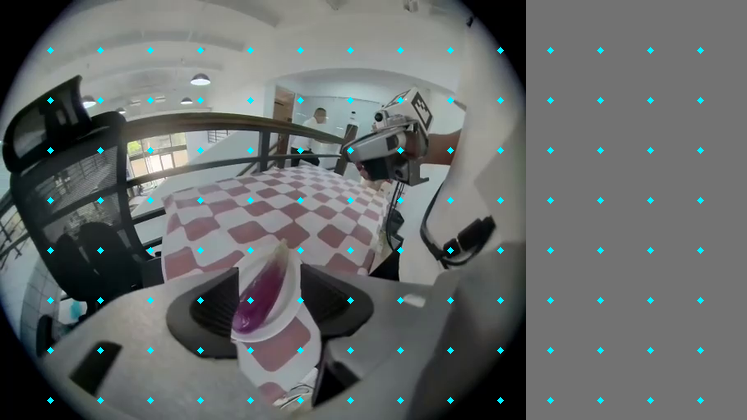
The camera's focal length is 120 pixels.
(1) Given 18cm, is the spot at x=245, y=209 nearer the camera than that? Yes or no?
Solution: No
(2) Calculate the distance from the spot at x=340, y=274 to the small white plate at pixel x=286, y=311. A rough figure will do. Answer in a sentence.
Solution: I'd say 14cm.
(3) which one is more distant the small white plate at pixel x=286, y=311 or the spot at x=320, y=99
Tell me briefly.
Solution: the spot at x=320, y=99
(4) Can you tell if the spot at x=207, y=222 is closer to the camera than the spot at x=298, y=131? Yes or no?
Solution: Yes
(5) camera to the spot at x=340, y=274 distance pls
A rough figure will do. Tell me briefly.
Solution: Depth: 6cm.
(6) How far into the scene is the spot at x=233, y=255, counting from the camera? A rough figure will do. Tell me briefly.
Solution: Looks like 24cm.
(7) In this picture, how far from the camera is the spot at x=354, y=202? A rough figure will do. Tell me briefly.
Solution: Roughly 48cm.
